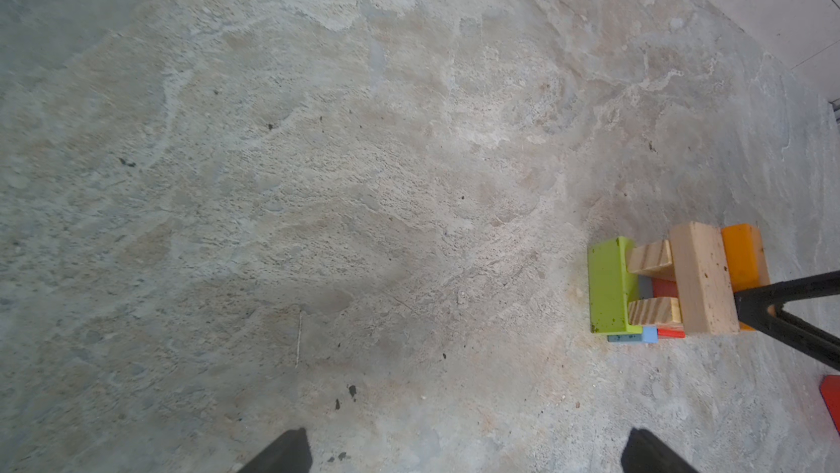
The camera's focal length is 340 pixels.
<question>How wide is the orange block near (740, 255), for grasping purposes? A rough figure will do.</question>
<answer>Approximately 2 centimeters.</answer>
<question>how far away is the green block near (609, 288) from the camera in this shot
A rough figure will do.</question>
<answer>About 23 centimeters from the camera.</answer>
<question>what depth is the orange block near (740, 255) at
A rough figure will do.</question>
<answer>20 centimeters, roughly.</answer>
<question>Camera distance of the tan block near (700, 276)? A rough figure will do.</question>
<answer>It's roughly 19 centimeters from the lens.</answer>
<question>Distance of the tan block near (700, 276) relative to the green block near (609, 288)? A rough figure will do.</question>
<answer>Estimated: 6 centimeters.</answer>
